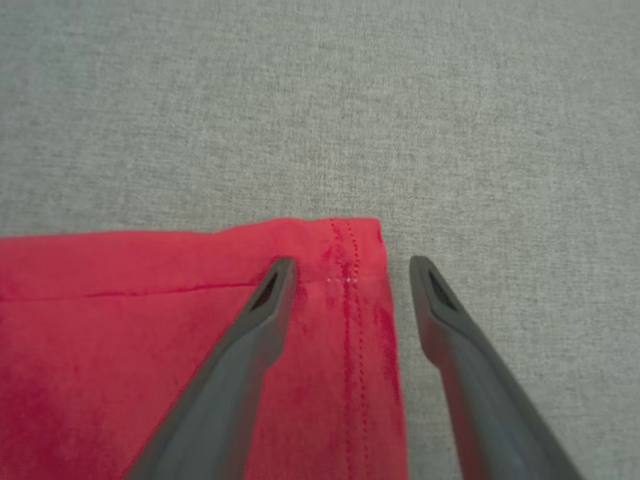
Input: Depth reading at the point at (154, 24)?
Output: Approximately 0.133 metres.
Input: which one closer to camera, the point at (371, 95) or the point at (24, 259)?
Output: The closer one is the point at (24, 259).
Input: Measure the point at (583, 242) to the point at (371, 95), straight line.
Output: Just about 0.106 metres.
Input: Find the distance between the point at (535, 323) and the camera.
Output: It's 0.117 metres away.
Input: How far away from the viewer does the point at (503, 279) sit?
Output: Its depth is about 0.120 metres.
